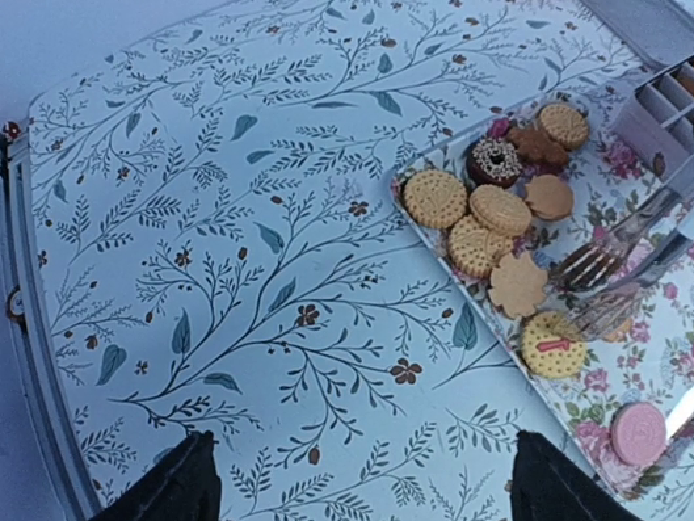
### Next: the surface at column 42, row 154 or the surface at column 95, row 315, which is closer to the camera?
The surface at column 95, row 315

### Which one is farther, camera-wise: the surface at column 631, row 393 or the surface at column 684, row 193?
The surface at column 631, row 393

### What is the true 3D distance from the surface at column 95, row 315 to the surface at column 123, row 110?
21.3 centimeters

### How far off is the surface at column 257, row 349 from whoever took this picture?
29.3 centimeters

